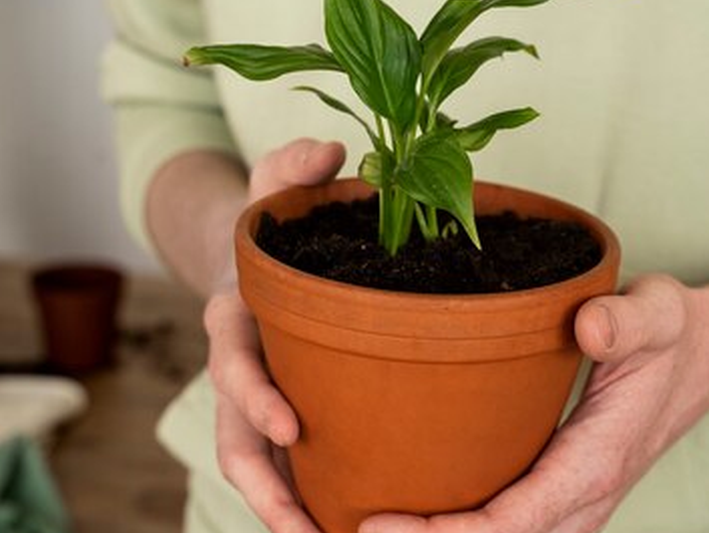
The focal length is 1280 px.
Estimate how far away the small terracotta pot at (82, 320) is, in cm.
145.3
